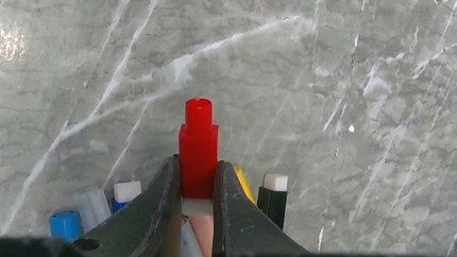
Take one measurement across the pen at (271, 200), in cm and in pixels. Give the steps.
Actual span: about 1.5 cm
Edge pixels: (257, 199), (285, 202)
Span in pixels = sqrt((285 - 257)^2 + (202 - 199)^2) = 28 px
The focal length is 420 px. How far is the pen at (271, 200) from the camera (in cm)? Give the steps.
Distance from the camera = focal length * actual span / span in pixels = 420 * 1.5 / 28 = 22.5 cm
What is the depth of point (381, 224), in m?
0.281
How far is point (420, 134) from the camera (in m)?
0.295
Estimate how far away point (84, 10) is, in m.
0.189
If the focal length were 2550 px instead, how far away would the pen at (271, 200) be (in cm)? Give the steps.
Distance from the camera = focal length * actual span / span in pixels = 2550 * 1.5 / 28 = 136.6 cm
